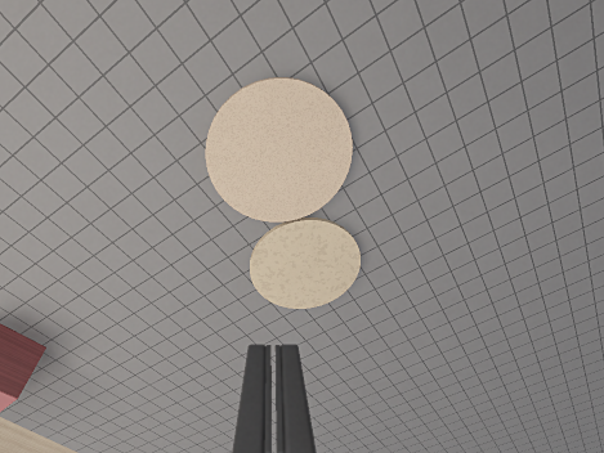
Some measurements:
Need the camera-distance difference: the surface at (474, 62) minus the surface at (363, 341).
-114 mm.
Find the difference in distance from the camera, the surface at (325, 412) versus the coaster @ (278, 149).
164 mm.
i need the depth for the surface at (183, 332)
302 mm.
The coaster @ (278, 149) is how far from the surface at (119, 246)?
134 mm.
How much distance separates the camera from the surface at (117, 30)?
187 mm.
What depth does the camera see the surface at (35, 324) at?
276 mm.
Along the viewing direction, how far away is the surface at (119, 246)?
250 mm.
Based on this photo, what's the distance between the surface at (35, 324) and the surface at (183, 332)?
121 mm.
